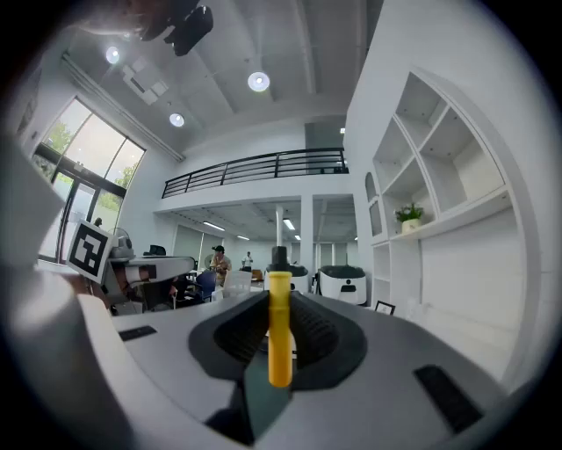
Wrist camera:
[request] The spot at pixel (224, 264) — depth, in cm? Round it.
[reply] 281 cm
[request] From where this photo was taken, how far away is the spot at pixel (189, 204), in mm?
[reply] 3240 mm
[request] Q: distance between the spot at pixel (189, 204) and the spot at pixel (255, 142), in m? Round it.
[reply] 2.66 m
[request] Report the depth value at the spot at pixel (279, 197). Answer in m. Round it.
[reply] 2.65 m
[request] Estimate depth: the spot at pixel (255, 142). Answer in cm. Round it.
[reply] 358 cm
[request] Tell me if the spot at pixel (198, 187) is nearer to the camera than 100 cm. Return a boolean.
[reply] false
